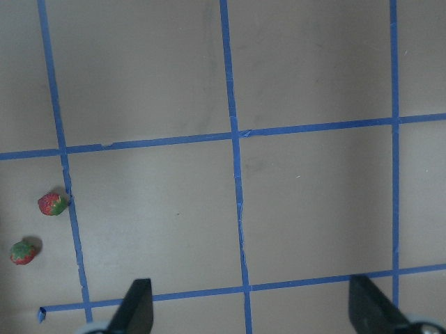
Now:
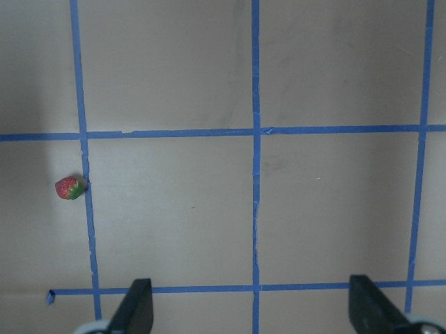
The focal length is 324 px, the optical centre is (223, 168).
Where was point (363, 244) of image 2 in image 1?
[347, 237]
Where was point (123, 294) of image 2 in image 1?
[116, 304]
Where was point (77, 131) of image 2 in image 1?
[56, 146]
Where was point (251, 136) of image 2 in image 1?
[230, 140]
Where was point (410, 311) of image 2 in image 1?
[397, 300]
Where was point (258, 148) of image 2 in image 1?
[238, 151]
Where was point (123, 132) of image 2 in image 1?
[103, 145]
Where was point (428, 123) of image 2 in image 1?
[399, 115]
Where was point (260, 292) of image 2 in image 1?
[251, 292]
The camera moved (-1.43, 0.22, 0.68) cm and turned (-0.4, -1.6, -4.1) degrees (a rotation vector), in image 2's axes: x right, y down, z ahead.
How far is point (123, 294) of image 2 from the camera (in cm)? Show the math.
In image 1: (116, 304)
Lens distortion: small
With the camera's turn undone = (116, 304) rotated by (0.4, 1.6, 4.1) degrees = (117, 293)
Disparity in x = 117 - 123 = -6 px, too small to triangulate
Depth ≈ 49.4 cm
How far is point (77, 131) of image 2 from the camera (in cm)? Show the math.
In image 1: (56, 146)
Lens distortion: small
With the camera's turn undone = (56, 146) rotated by (0.4, 1.6, 4.1) degrees = (69, 133)
Disparity in x = 69 - 77 = -8 px, too small to triangulate
Depth ≈ 45.8 cm
